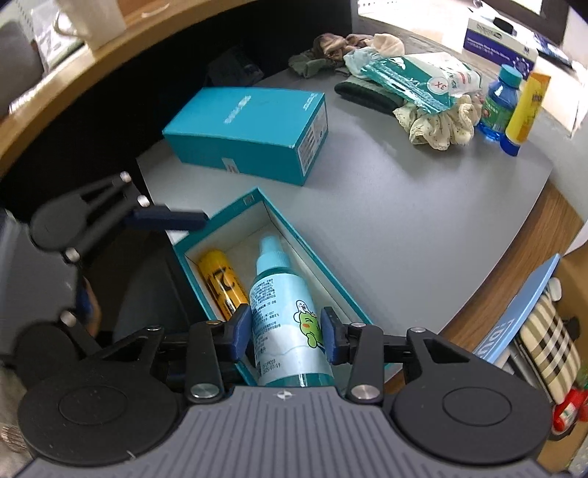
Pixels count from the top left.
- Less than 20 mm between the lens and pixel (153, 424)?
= no
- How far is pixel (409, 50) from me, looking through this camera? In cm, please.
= 35
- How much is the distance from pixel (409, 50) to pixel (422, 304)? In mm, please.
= 430
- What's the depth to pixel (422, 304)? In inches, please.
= 8
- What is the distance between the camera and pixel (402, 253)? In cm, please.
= 23
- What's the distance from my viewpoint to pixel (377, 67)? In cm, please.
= 27
